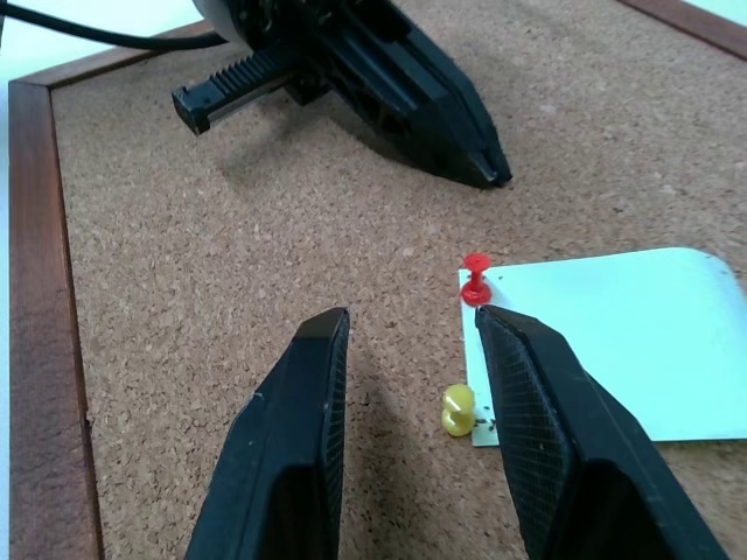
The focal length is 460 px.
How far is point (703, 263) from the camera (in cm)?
12.5
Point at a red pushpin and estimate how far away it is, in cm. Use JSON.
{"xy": [475, 281], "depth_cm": 12.1}
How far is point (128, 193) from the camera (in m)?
0.165
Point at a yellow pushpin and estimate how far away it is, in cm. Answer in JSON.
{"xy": [458, 411], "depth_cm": 9.5}
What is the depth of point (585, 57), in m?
0.190
